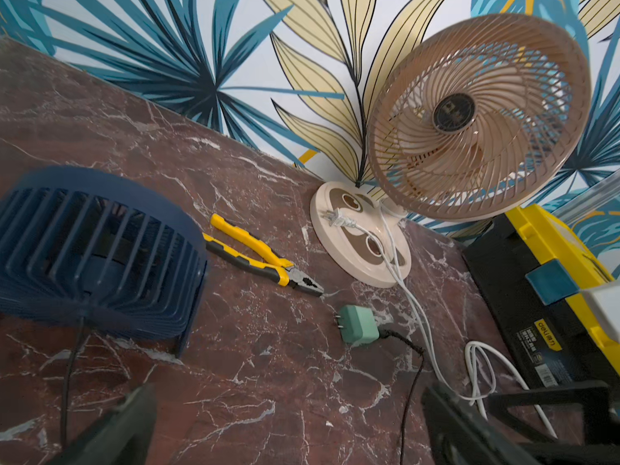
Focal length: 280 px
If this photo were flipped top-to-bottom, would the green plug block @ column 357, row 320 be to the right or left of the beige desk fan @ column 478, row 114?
Left.
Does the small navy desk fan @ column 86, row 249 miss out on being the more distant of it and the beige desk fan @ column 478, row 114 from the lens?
Yes.
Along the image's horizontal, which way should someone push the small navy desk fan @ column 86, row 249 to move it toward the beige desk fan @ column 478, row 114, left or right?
Right.
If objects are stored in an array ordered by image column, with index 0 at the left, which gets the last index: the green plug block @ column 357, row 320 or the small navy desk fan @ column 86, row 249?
The green plug block.
